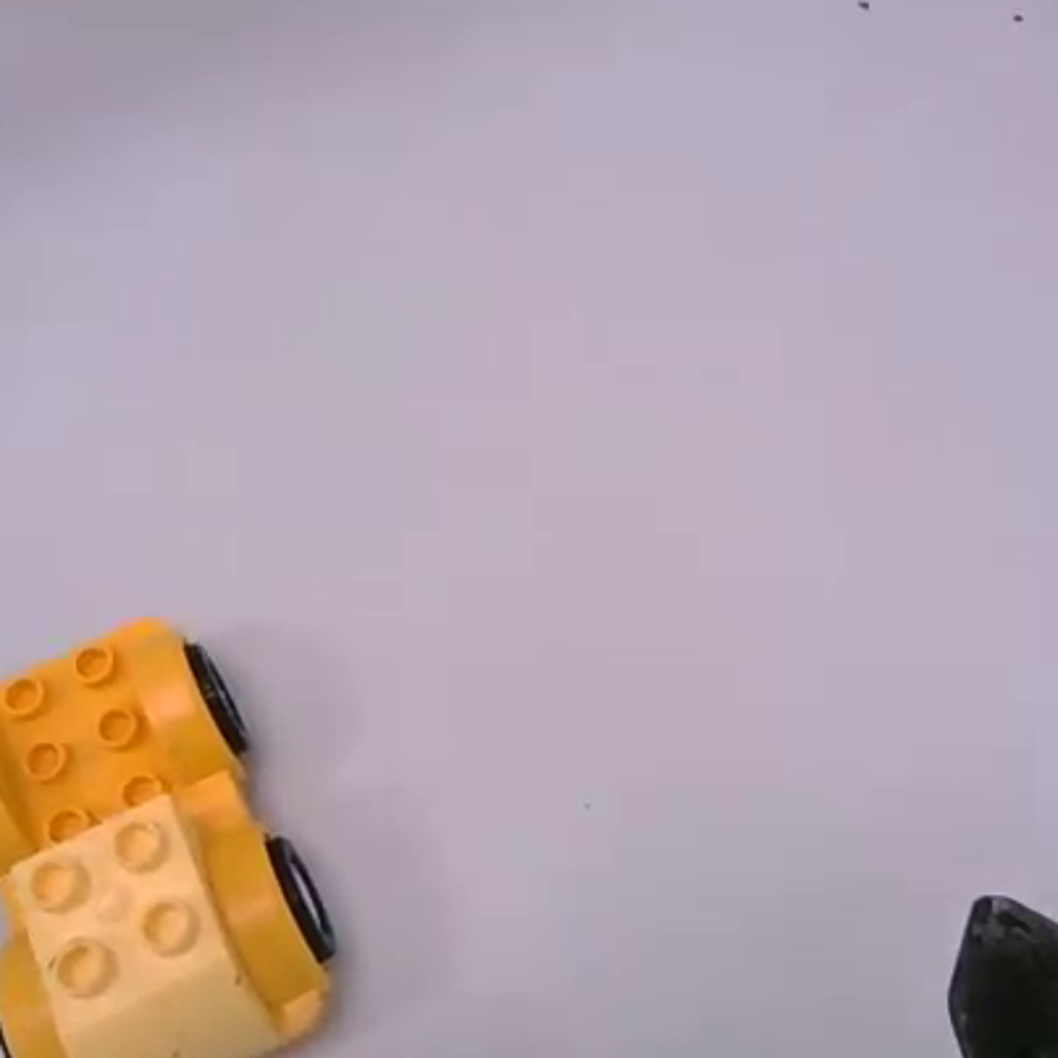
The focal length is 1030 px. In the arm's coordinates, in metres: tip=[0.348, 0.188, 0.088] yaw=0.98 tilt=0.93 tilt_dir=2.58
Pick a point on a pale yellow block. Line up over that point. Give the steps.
Pale yellow block: at (158, 1006)
Going straight down, the gripper lands at: (488, 1047)
Error right in the image ≈ -0.055 m
Error up in the image ≈ 0.004 m
Image right, in the arm's axes = (cos(yaw), sin(yaw)) = (cos(0.98), sin(0.98)) = (0.557, 0.830)
Image up, in the arm's axes = (-sin(yaw), cos(yaw)) = (-0.830, 0.557)
Move = error right × image right + error up × image up = -0.055 × (0.557, 0.830) + 0.004 × (-0.830, 0.557) = (-0.034, -0.043) m
New position = tip + move = (0.348, 0.188) + (-0.034, -0.043) = (0.314, 0.145) m
Distance to move = √((-0.034)² + (-0.043)²) = 0.055 m
Lined up to begin with (within 0.02 m)? 0.055 ≥ 0.02, so no
